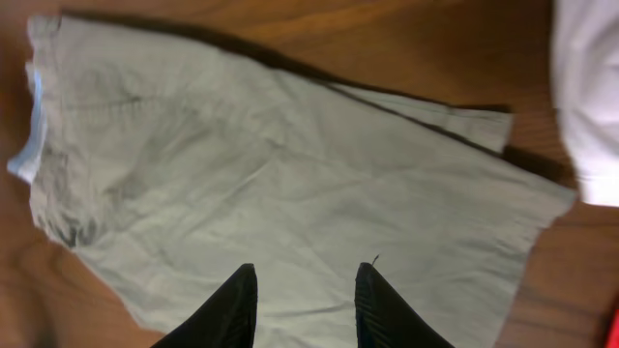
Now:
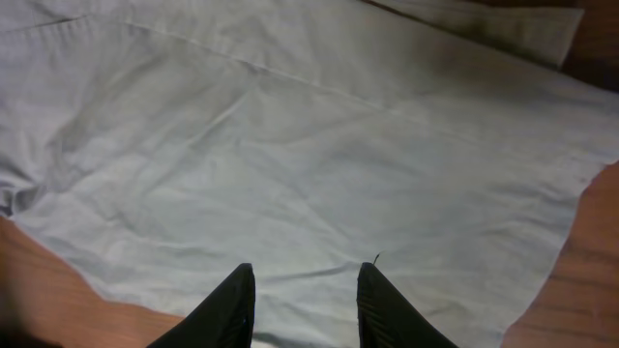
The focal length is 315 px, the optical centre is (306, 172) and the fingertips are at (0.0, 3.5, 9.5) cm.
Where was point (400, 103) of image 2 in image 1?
[386, 175]
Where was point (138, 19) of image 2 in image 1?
[191, 103]
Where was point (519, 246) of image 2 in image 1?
[481, 292]
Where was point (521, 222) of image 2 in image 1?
[482, 272]
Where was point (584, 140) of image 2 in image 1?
[523, 209]
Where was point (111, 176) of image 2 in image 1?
[160, 220]
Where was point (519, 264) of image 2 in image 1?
[482, 307]
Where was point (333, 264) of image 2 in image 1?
[333, 303]
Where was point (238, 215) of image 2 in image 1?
[257, 257]
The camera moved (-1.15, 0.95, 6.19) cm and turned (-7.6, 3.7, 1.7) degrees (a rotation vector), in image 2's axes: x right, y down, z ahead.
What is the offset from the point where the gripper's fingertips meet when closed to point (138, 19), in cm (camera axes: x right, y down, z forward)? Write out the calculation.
In image 1: (191, 103)
Lens distortion: small
With the camera's turn undone = (191, 103) rotated by (7.6, -3.7, -1.7) degrees = (159, 59)
Shift in y = 59 - 19 = 40 px
Pixels from centre = 59 - 172 = -113 px
Depth = (focal length × move down - pixels from centre × move ahead) / shift = (315 × 0.95 - (-113) × 6.19) / 40 = (299.25 - (-699.47)) / 40 = 998.72 / 40 = 25.0 cm
Right of the camera ≈ -13.5 cm
Down from the camera ≈ -12.3 cm
From the fingertips = (right, down, depth) - fingertips = (-13.5, -12.3, 25.0) - (0.0, 3.5, 9.5) = (-13.5, -15.8, 15.5) cm
Between the fingers? no
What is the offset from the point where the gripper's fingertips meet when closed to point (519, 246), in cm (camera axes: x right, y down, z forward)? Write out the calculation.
In image 1: (481, 292)
Lens distortion: small
With the camera's turn undone = (481, 292) rotated by (7.6, -3.7, -1.7) degrees = (452, 239)
Shift in x = 452 - 519 = -67 px
Pixels from centre = 452 - 306 = 146 px
Depth = (focal length × move right - pixels from centre × move ahead) / shift = (315 × (-1.15) - 146 × 6.19) / (-67) = (-362.25 - 903.74) / (-67) = -1265.99 / (-67) = 18.9 cm
Right of the camera ≈ 12.9 cm
Down from the camera ≈ 4.5 cm
From the fingertips = (right, down, depth) - fingertips = (12.9, 4.5, 18.9) - (0.0, 3.5, 9.5) = (12.9, 1.0, 9.4) cm
Between the fingers? no
